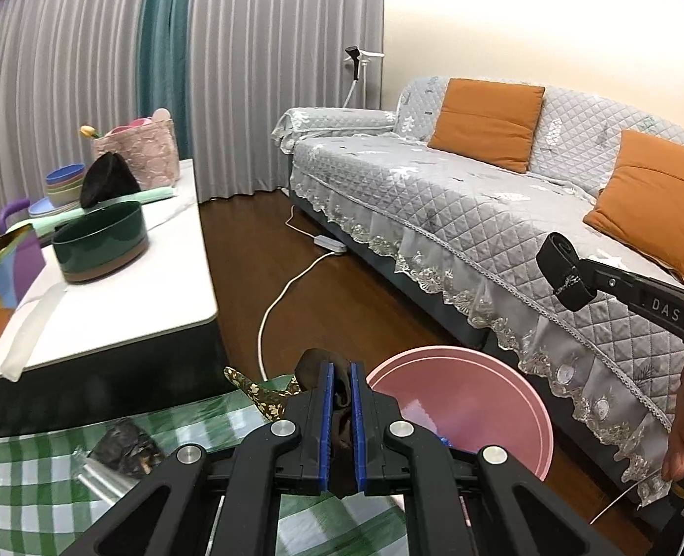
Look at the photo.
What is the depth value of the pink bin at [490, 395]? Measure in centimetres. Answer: 38.0
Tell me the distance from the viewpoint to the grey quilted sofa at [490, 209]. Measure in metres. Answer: 0.559
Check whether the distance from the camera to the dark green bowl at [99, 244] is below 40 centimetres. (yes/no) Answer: Yes.
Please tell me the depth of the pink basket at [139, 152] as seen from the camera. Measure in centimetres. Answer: 56.4
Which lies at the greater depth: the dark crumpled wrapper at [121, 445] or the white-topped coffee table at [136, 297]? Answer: white-topped coffee table
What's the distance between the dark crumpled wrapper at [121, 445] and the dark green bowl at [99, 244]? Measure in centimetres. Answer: 22.3
